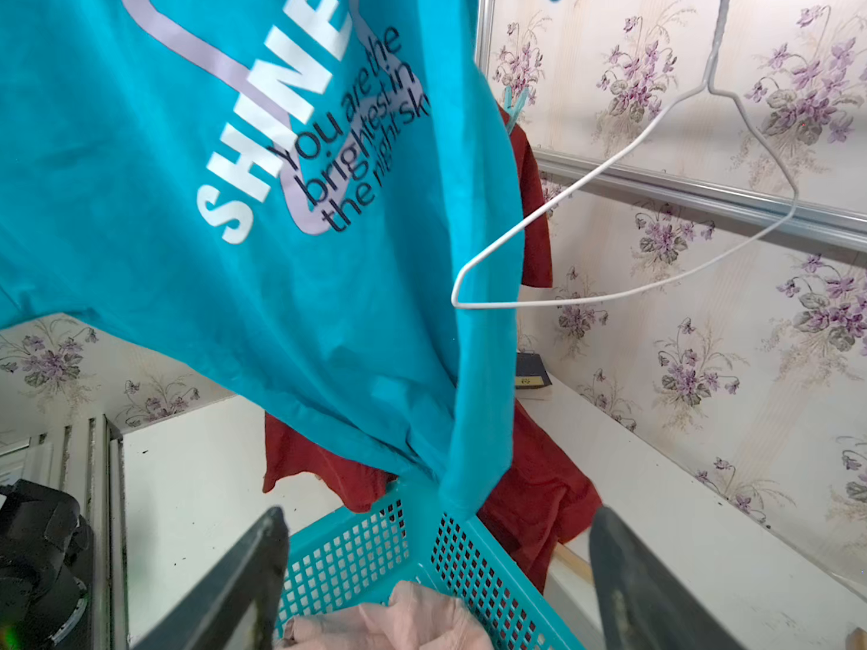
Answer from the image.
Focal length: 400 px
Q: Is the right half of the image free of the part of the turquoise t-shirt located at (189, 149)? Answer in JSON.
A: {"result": "yes"}
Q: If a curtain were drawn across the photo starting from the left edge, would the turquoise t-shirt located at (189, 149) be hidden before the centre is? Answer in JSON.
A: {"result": "yes"}
